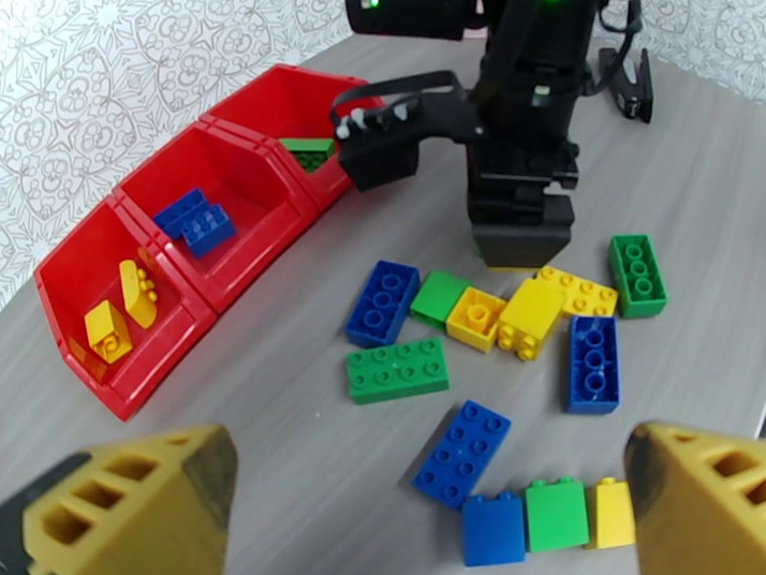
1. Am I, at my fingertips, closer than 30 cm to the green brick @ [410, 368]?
yes
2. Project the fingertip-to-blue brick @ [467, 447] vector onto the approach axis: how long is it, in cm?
10.2 cm
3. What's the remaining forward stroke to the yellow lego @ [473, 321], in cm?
18.0 cm
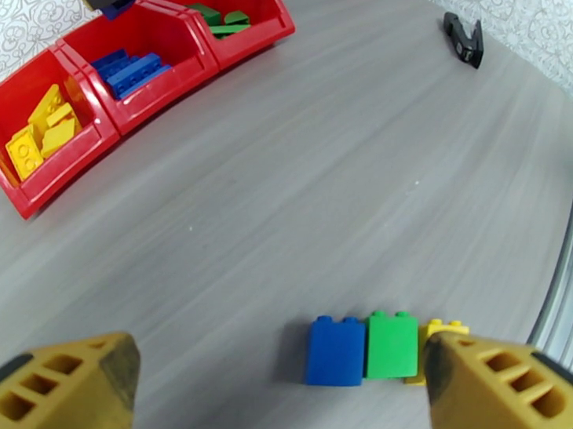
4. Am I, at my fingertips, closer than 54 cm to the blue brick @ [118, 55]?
yes
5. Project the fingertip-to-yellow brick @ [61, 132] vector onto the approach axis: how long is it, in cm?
20.6 cm
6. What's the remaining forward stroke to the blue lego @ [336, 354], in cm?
5.2 cm
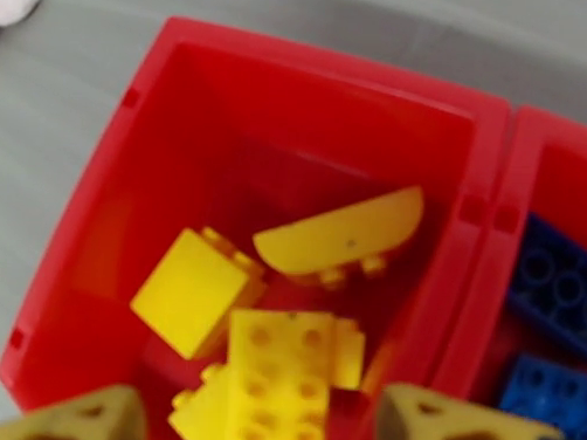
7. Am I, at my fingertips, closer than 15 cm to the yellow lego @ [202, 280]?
yes
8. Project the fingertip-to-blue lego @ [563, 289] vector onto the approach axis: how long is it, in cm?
5.8 cm
